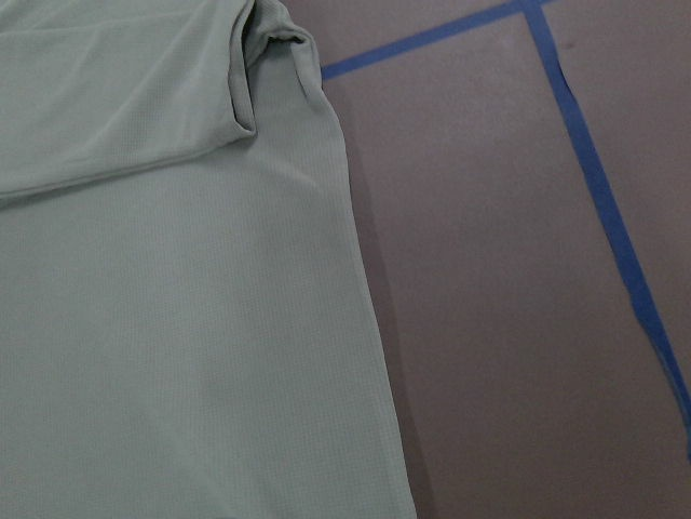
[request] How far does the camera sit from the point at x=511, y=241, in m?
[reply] about 0.263 meters
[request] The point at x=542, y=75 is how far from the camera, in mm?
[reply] about 282 millimeters
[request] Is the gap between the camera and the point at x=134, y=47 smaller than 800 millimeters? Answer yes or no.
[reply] yes
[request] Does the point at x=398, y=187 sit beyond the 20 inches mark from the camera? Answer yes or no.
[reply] no
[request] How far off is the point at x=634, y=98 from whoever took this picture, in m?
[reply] about 0.265 meters
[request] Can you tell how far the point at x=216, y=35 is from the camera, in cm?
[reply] about 35.1 centimeters
